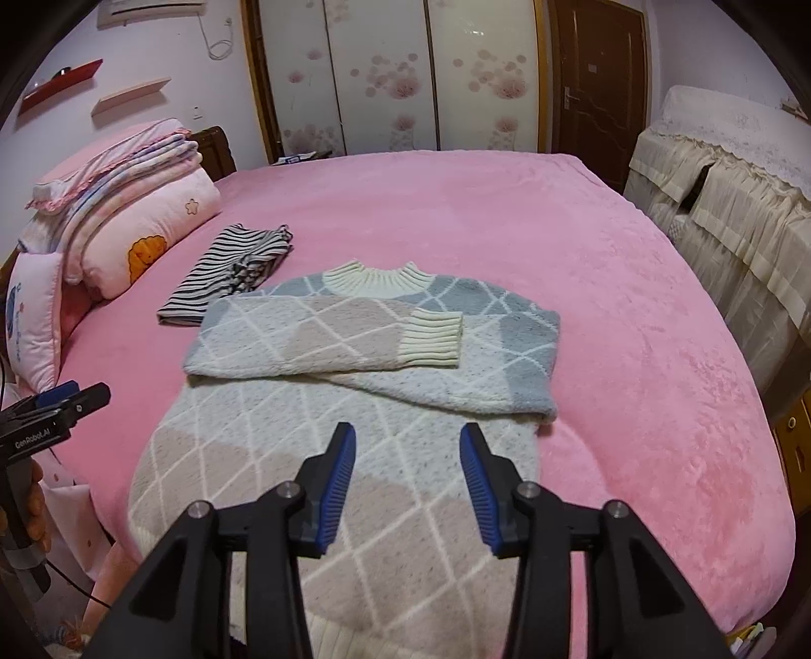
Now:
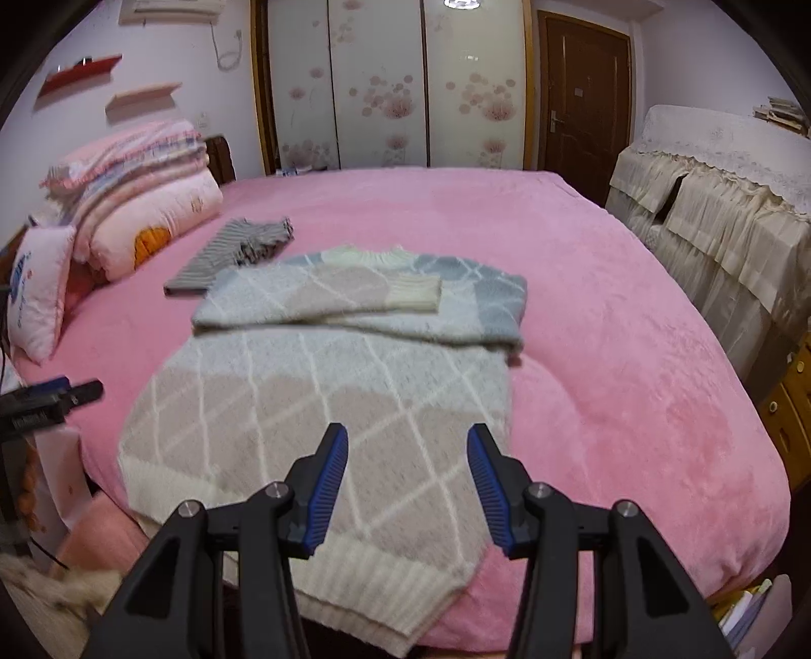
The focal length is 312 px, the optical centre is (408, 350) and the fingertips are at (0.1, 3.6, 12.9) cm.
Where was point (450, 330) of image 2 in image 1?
[473, 399]
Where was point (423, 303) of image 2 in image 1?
[441, 356]
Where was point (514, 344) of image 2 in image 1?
[546, 414]
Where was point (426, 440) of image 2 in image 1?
[445, 540]
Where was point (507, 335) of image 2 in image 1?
[539, 406]
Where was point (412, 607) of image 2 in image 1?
out of view
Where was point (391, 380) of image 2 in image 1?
[406, 465]
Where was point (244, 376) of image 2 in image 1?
[244, 447]
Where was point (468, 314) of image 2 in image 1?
[493, 369]
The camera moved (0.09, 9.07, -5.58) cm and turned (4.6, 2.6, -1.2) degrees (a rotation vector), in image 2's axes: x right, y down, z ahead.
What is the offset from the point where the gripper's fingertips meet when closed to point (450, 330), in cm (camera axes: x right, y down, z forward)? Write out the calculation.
Match in image 1: (473, 399)
Lens distortion: small
Without the rotation = (473, 399) rotated by (-4.6, -2.6, 1.2) degrees = (458, 426)
Disparity in y = 426 - 330 = 96 px
Pixels from centre = 426 - 350 = 76 px
Depth = (focal length × move down - pixels from centre × move ahead) / disparity = (312 × 9.07 - 76 × (-5.58)) / 96 = (2829.84 - (-424.08)) / 96 = 3253.92 / 96 = 33.9 cm
Right of the camera = (x - centre x) × depth / focal length = (450 - 408) × 33.9 / 312 = 4.6 cm
Down from the camera = (y - centre y) × depth / focal length = (330 - 350) × 33.9 / 312 = -2.2 cm
From the fingertips = (right, down, depth) - fingertips = (4.6, -2.2, 33.9) - (0.1, 3.6, 12.9) = (4.5, -5.8, 21.0) cm
Would the fingertips close on that exact spot? no
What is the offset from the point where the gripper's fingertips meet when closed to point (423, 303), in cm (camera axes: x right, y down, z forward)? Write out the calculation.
Match in image 1: (441, 356)
Lens distortion: small
Without the rotation = (441, 356) rotated by (-4.6, -2.6, 1.2) degrees = (426, 382)
Disparity in y = 382 - 303 = 79 px
Pixels from centre = 382 - 350 = 32 px
Depth = (focal length × move down - pixels from centre × move ahead) / disparity = (312 × 9.07 - 32 × (-5.58)) / 79 = (2829.84 - (-178.56)) / 79 = 3008.4 / 79 = 38.1 cm
Right of the camera = (x - centre x) × depth / focal length = (423 - 408) × 38.1 / 312 = 1.8 cm
Down from the camera = (y - centre y) × depth / focal length = (303 - 350) × 38.1 / 312 = -5.7 cm
From the fingertips = (right, down, depth) - fingertips = (1.8, -5.7, 38.1) - (0.1, 3.6, 12.9) = (1.7, -9.3, 25.2) cm
Would the fingertips close on that exact spot? no
